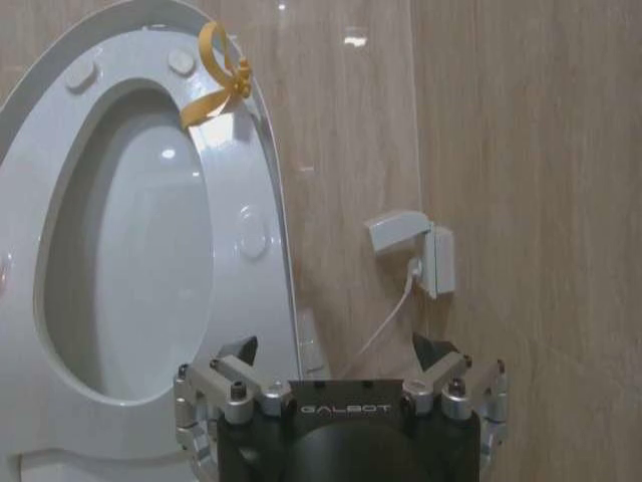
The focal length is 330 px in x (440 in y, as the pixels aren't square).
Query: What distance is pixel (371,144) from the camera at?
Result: 0.728 m
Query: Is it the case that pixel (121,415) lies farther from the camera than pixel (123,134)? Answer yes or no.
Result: No
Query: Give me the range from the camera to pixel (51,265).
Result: 0.371 m
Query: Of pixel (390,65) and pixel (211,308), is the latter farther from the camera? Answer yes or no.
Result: No
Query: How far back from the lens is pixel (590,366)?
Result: 0.322 m
